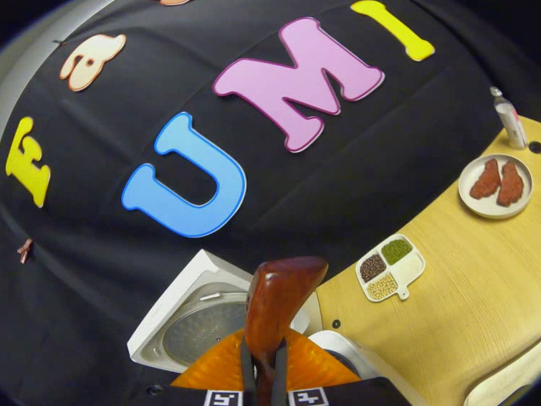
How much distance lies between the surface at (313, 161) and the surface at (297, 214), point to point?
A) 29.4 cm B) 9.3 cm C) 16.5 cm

C)

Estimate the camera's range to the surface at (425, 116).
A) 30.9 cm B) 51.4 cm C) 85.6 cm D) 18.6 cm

B)

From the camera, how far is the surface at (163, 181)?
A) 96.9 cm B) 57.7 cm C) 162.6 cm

B)

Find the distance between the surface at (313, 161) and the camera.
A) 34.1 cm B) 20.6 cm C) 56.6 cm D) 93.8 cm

C)

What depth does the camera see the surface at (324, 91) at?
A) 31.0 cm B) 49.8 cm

B)

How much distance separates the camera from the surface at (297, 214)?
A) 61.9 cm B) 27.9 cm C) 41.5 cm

A)

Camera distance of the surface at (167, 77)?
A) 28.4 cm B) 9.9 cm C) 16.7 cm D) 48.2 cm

D)

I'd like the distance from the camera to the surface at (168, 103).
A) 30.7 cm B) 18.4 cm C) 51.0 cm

C)

